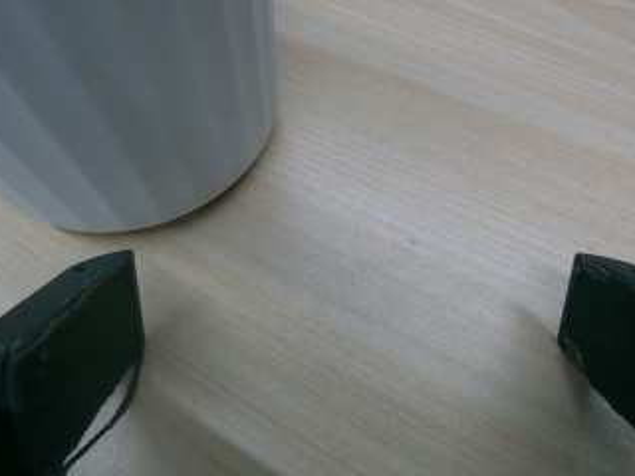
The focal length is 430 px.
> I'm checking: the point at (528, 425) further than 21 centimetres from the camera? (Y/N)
N
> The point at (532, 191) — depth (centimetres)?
Roughly 11.7 centimetres from the viewpoint.
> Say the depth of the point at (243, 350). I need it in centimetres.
9.7 centimetres or so.
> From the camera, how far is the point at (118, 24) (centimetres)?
That's 6.2 centimetres.
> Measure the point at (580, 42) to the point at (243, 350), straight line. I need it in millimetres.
Around 147 millimetres, point to point.
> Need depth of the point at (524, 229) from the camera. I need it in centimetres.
The depth is 11.2 centimetres.
